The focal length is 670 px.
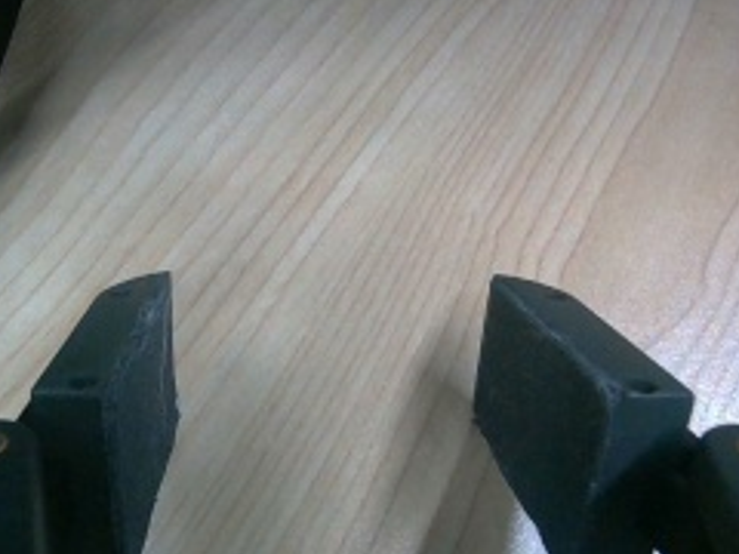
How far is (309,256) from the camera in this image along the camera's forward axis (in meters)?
0.124

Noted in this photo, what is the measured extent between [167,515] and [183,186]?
0.064 m

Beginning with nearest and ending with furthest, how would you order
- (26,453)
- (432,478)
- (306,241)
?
(26,453)
(432,478)
(306,241)

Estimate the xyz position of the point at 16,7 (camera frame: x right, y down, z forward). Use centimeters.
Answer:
(-8.6, -6.7, 15.6)

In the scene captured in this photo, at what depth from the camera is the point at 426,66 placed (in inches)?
6.05

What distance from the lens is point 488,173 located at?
0.138 m

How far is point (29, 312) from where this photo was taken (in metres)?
0.112

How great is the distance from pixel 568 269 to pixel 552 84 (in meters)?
0.048

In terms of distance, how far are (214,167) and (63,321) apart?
43 millimetres

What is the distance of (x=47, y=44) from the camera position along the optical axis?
0.492 feet

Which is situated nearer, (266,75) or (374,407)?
(374,407)

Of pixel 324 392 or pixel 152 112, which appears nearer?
pixel 324 392

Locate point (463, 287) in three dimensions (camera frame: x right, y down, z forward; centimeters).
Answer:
(1.6, 0.2, 12.3)

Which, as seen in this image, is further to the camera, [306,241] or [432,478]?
[306,241]

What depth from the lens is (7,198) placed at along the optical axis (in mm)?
125

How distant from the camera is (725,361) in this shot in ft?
0.393

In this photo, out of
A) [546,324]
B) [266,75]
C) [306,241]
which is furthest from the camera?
[266,75]

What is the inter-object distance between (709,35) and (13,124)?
0.156 metres

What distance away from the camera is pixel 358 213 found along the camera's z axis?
0.130 m

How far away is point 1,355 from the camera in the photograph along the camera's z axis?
0.107 metres

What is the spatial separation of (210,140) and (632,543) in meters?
0.104

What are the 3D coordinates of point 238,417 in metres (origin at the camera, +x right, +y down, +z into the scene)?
(-0.021, 0.023, 0.106)

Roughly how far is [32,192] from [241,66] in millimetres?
54
